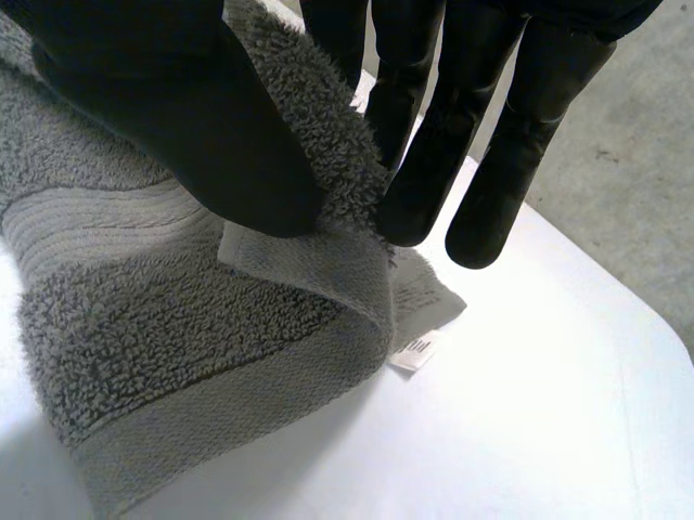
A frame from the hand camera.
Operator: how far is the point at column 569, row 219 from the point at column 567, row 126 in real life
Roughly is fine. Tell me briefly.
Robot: Close to 126 mm.
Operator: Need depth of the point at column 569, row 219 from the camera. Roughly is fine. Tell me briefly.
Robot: The point at column 569, row 219 sits about 588 mm away.
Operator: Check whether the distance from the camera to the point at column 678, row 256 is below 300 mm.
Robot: no
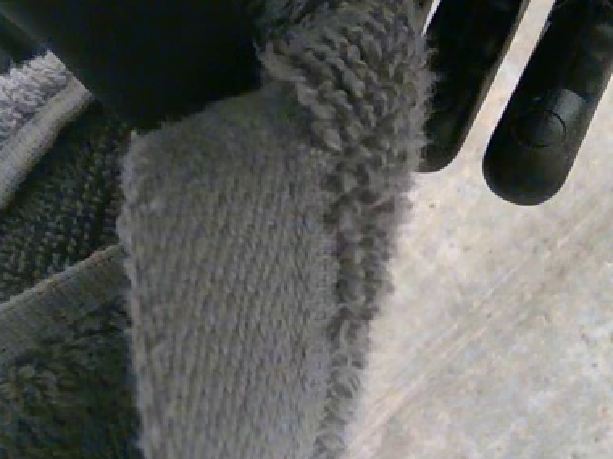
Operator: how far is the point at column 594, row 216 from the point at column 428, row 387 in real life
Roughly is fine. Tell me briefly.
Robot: Close to 261 mm.
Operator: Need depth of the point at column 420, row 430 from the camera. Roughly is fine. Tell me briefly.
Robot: The point at column 420, row 430 sits about 711 mm away.
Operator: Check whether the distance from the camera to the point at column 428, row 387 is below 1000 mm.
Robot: yes
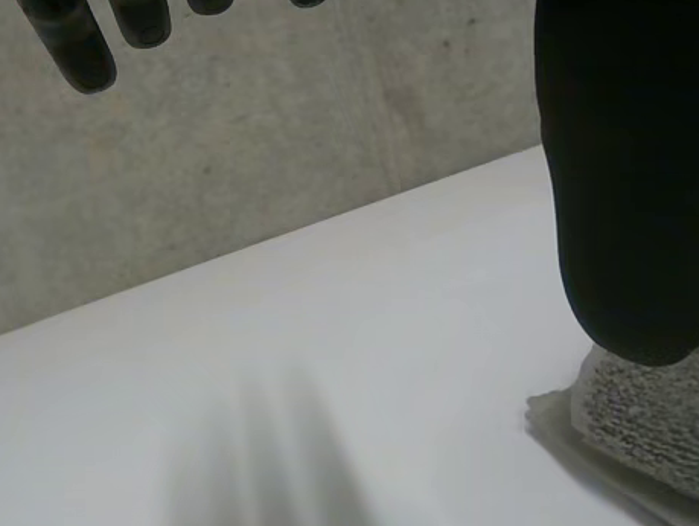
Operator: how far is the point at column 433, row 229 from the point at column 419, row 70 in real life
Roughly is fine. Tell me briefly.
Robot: Close to 216 mm.
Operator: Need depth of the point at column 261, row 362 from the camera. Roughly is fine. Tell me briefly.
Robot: The point at column 261, row 362 sits about 450 mm away.
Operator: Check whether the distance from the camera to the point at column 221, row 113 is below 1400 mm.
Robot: yes
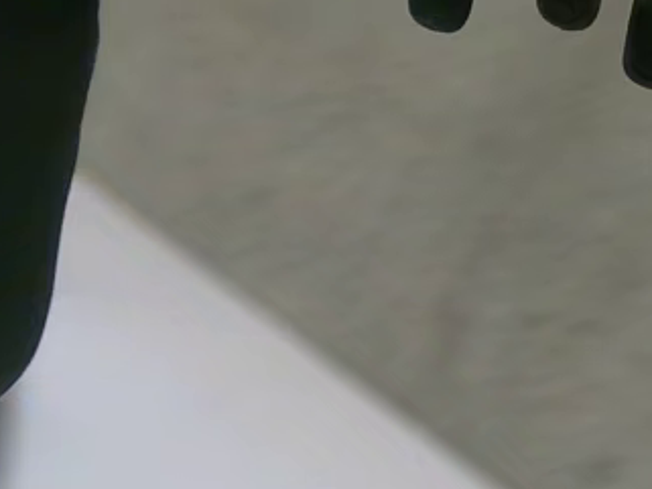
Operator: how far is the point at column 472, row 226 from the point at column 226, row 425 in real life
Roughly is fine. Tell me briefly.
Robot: Close to 270 mm.
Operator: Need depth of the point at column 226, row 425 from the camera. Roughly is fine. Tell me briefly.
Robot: The point at column 226, row 425 sits about 640 mm away.
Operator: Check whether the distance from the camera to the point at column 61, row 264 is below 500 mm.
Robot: no
